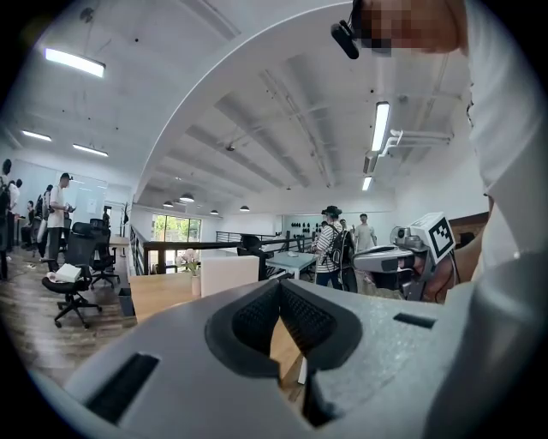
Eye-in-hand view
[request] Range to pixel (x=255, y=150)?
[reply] 3.92 meters
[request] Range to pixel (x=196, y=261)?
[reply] 0.74 meters
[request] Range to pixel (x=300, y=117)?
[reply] 2.17 meters
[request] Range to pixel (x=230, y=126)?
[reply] 2.82 meters
